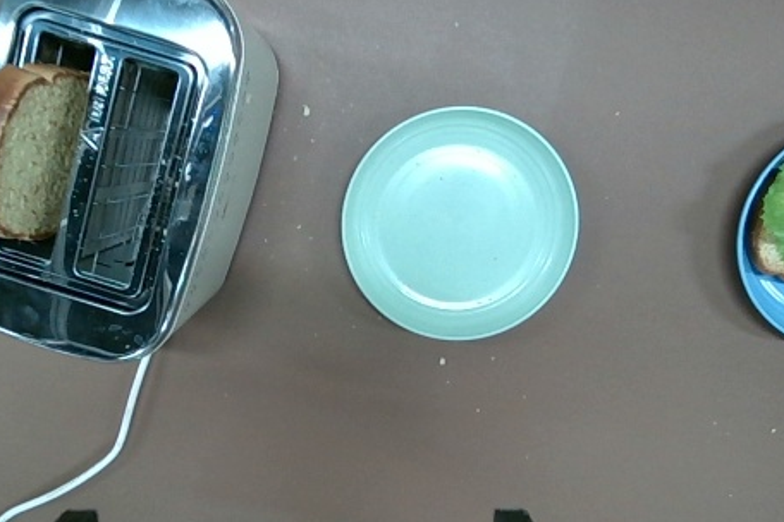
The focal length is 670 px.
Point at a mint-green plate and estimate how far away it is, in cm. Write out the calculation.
Pixel: (459, 205)
Endpoints: (343, 223), (578, 223)
Size in the image = 578 - 343 = 235 px
Actual size ~ 19.8 cm
Depth = focal length * actual size / size in the image = 670 * 19.8 / 235 = 56.5 cm
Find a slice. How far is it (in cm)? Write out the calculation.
Pixel: (31, 110)
Endpoints: (2, 237), (40, 66)
Size in the image = sqrt((40 - 2)**2 + (237 - 66)**2) = 175 px
Actual size ~ 10.1 cm
Depth = focal length * actual size / size in the image = 670 * 10.1 / 175 = 38.7 cm
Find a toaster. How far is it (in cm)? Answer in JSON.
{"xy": [184, 76], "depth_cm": 39.2}
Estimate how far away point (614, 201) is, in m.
0.576
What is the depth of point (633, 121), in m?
0.563
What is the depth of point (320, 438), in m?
0.627
